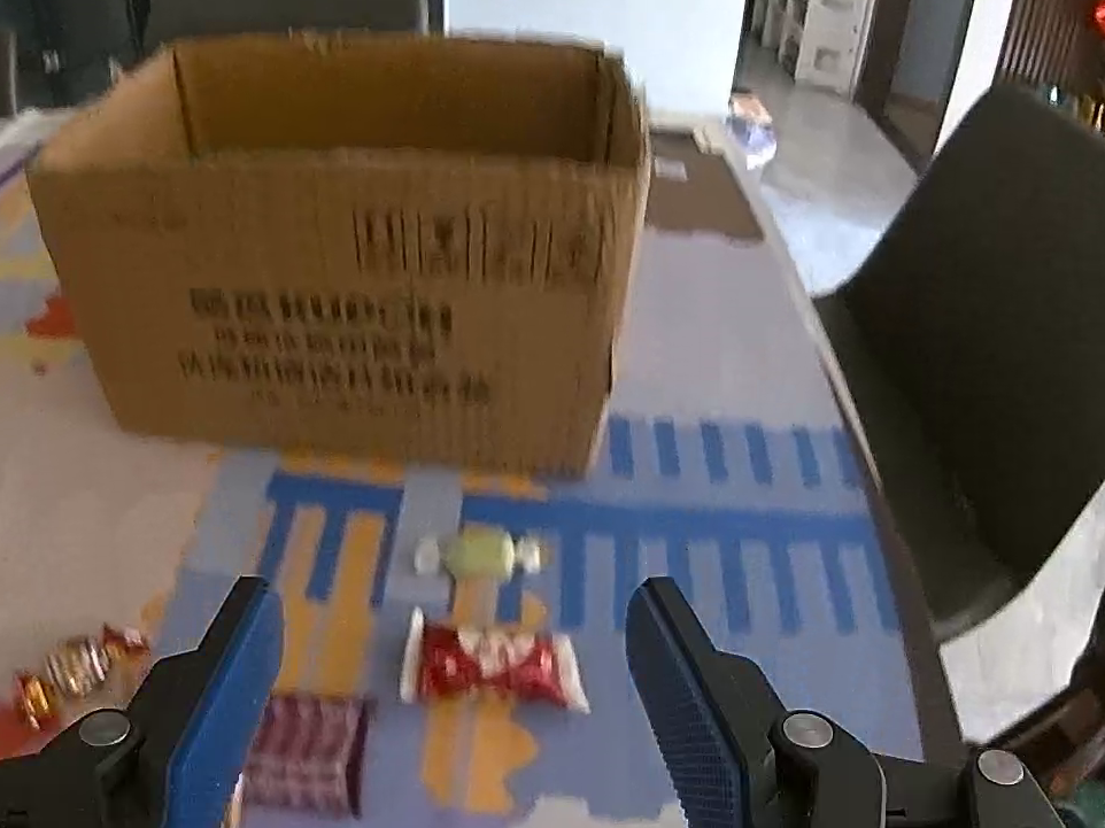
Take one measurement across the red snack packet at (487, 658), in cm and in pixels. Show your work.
Real size ≈ 6.2 cm
Endpoints: (403, 654), (577, 664)
Size in pixels = √((577 − 403)² + (664 − 654)²) = 174 px
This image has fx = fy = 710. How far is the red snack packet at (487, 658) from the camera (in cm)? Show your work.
Distance from the camera = focal length × real size ÷ size in pixels = 710 × 6.2 ÷ 174 = 25.3 cm
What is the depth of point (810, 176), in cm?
220.5
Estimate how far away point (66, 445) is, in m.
0.324
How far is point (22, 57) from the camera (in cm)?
152.6
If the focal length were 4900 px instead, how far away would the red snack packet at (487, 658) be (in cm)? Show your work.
Distance from the camera = focal length × real size ÷ size in pixels = 4900 × 6.2 ÷ 174 = 174.6 cm
